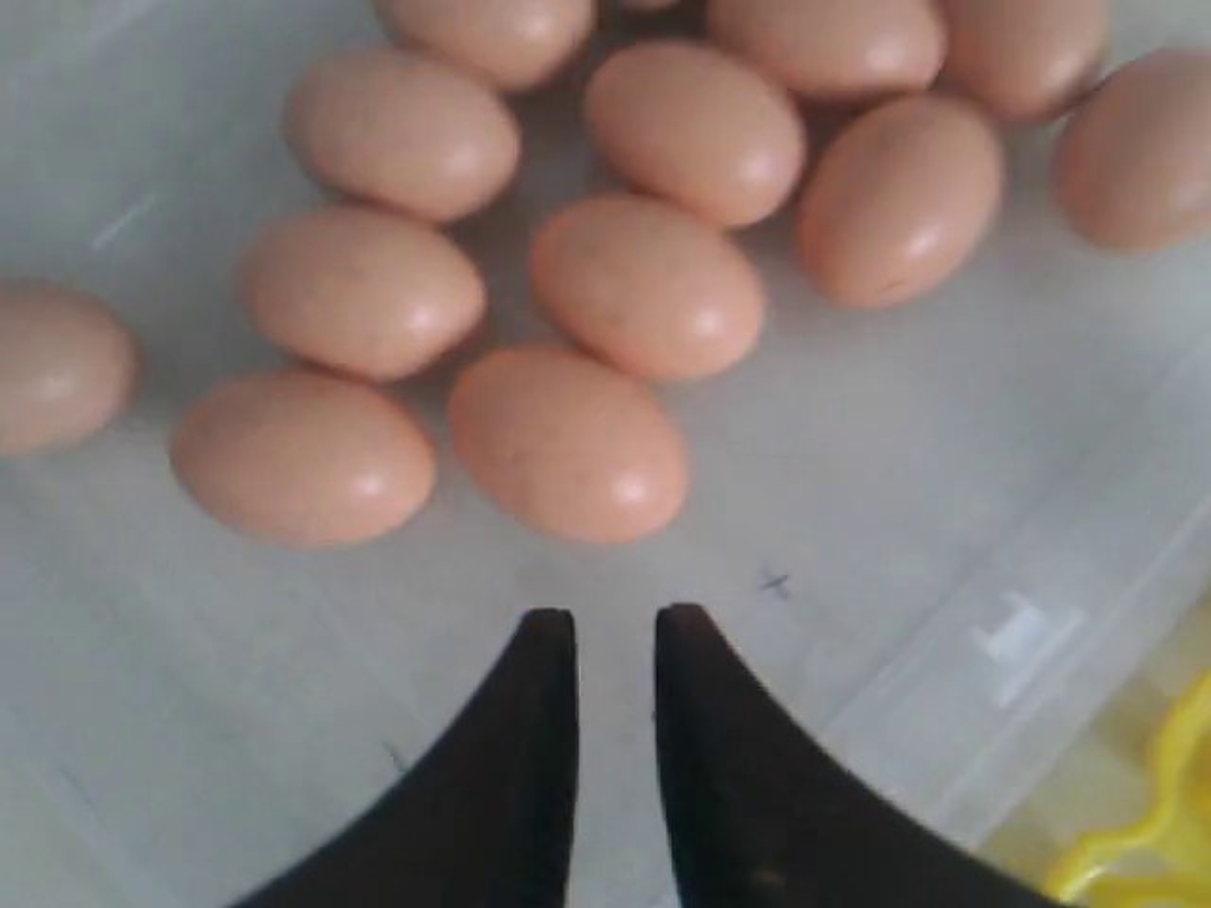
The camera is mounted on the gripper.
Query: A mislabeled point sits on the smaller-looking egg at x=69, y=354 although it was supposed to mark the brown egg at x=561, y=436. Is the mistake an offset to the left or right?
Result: left
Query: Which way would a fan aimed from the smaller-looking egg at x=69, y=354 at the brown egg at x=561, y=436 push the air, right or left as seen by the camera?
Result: right
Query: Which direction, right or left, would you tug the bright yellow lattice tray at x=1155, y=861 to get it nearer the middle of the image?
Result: left
